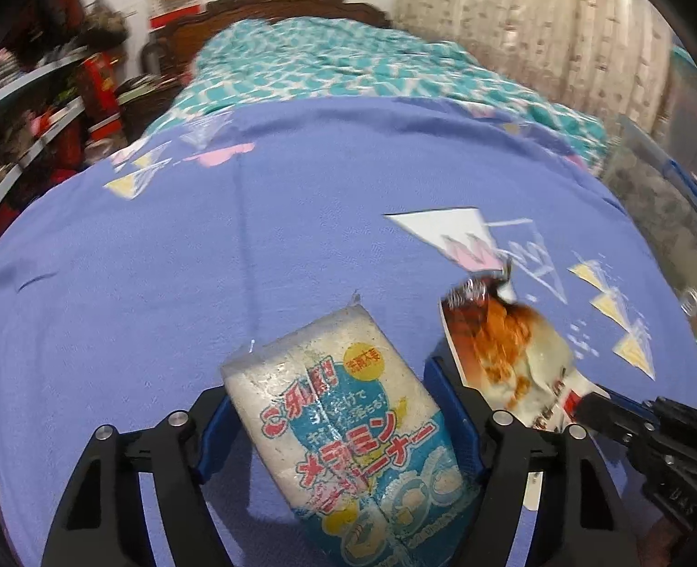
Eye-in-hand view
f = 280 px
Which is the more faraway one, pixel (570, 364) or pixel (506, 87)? Pixel (506, 87)
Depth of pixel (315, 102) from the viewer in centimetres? 35.0 centimeters
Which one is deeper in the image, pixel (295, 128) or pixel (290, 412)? Pixel (295, 128)
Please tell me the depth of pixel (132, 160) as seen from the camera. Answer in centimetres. 27.7 centimeters
